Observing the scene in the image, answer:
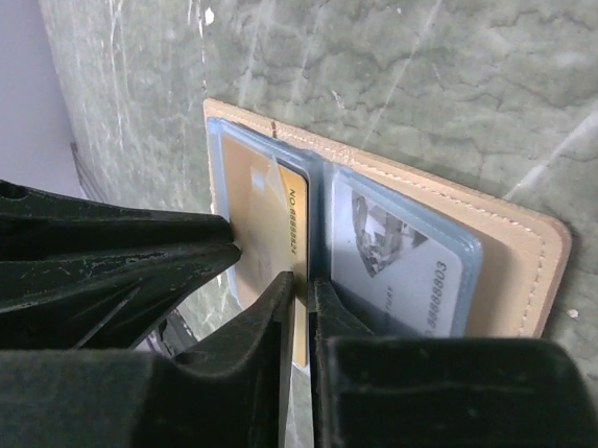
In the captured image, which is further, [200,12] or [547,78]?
[200,12]

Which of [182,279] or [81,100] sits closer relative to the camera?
[182,279]

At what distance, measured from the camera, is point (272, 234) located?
0.522ft

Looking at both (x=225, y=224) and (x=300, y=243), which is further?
(x=225, y=224)

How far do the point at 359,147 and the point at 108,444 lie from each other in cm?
10.1

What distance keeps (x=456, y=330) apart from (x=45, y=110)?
0.686 metres

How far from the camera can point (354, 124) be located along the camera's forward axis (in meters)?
0.117

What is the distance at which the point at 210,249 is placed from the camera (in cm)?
17.9

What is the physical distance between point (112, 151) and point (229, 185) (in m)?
0.290

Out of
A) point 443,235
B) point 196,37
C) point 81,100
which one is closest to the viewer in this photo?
point 443,235

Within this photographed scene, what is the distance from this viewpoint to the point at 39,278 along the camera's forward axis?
138mm

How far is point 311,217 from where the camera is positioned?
0.441ft

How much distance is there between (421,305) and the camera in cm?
10.4

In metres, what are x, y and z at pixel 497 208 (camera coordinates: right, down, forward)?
(0.042, -0.003, 0.084)

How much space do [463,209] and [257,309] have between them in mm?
56

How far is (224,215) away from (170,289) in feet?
0.148

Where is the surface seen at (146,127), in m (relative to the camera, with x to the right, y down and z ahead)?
(-0.107, -0.068, 0.295)

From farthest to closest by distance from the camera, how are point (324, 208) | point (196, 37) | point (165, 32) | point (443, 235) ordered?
1. point (165, 32)
2. point (196, 37)
3. point (324, 208)
4. point (443, 235)

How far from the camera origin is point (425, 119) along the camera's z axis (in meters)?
0.096

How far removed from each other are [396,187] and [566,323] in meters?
0.049

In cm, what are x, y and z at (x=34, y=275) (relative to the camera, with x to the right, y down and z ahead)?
(-8.7, 1.7, 13.8)

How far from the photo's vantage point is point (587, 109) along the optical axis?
0.222ft

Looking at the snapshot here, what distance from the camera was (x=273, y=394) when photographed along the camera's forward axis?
10.1 cm
